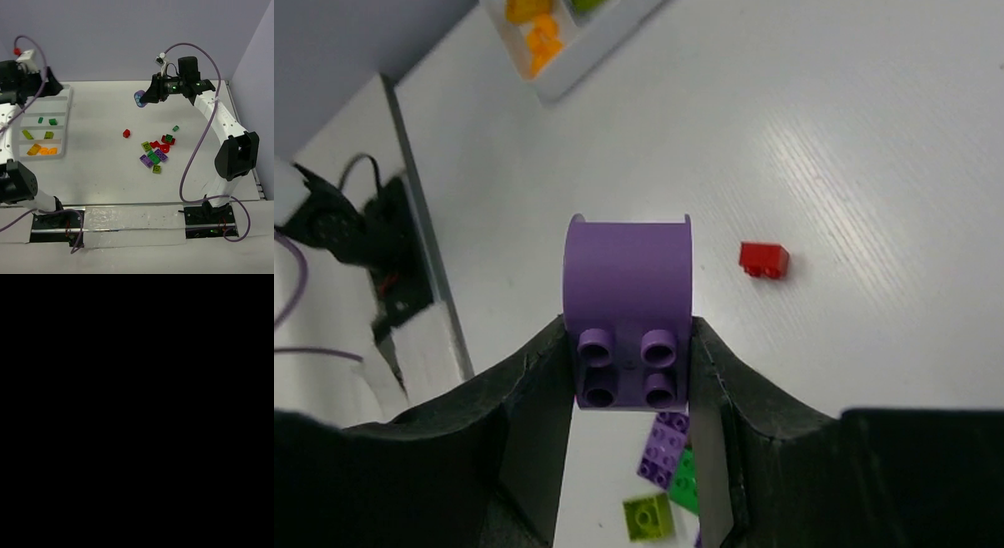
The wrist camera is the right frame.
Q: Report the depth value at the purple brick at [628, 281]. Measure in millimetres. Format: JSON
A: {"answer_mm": 121}
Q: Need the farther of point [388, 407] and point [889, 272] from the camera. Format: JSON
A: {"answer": "point [388, 407]"}
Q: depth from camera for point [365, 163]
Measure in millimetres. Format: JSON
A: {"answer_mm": 707}
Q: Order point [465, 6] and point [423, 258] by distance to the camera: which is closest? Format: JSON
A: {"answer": "point [423, 258]"}
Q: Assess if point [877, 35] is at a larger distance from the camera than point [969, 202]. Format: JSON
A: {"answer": true}
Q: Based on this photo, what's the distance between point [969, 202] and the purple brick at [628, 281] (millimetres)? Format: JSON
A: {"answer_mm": 331}
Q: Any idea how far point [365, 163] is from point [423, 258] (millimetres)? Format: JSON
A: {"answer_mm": 222}
